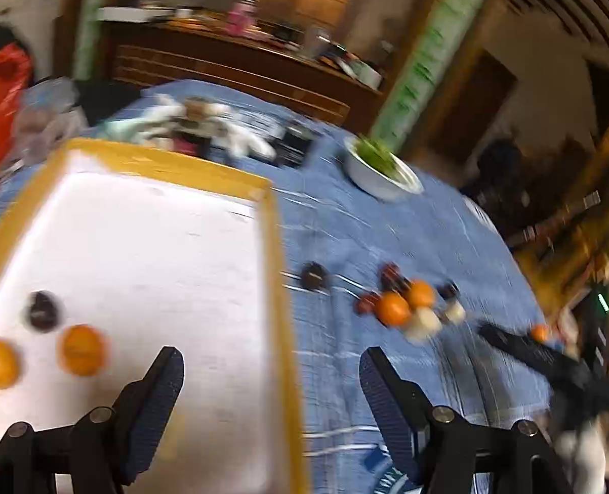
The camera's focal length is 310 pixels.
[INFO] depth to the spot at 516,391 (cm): 32
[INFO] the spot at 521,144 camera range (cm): 268
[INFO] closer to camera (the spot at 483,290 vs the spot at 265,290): spot at 265,290
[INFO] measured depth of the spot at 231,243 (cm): 30
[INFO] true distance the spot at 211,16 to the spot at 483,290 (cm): 133
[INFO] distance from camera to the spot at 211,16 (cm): 99
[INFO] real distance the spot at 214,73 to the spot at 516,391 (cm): 128
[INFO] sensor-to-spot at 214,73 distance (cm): 103
